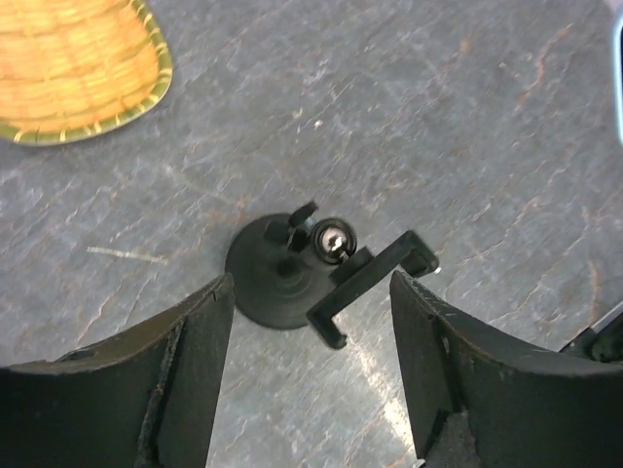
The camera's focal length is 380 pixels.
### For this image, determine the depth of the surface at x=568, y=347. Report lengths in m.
Looks like 0.43 m.

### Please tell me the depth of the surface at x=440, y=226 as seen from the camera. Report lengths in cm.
The surface at x=440, y=226 sits about 42 cm away.

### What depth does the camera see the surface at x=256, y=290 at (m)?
0.35 m, roughly.

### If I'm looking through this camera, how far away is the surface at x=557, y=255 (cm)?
The camera is 45 cm from the surface at x=557, y=255.

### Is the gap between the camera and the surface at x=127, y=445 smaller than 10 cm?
Yes

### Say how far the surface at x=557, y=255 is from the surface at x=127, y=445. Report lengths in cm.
Just about 50 cm.

